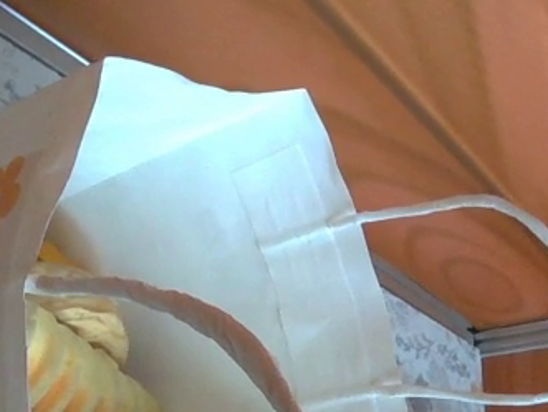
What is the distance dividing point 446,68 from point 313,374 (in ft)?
1.24

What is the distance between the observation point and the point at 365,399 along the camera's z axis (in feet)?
0.82

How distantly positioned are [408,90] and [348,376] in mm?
385

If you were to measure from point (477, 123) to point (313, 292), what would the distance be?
417mm

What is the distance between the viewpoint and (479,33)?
1.704 ft

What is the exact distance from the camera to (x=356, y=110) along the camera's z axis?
2.006 feet

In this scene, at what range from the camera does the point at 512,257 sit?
85.6 cm

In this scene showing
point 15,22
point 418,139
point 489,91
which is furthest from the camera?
point 418,139

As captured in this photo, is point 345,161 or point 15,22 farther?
point 345,161

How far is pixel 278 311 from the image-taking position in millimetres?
259

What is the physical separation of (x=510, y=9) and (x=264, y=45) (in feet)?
0.65

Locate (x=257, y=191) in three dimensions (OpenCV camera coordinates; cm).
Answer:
(-0.6, -0.6, 26.2)

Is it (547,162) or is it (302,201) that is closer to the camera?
(302,201)

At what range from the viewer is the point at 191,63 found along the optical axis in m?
0.57

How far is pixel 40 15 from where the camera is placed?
1.708 feet

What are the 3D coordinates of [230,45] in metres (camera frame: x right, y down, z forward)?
(-0.035, -0.133, 0.545)

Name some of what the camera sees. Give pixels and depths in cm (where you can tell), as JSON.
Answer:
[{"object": "ridged loaf", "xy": [81, 401]}, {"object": "wooden wall", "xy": [436, 2], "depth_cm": 49.5}]

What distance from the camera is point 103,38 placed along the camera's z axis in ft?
1.79
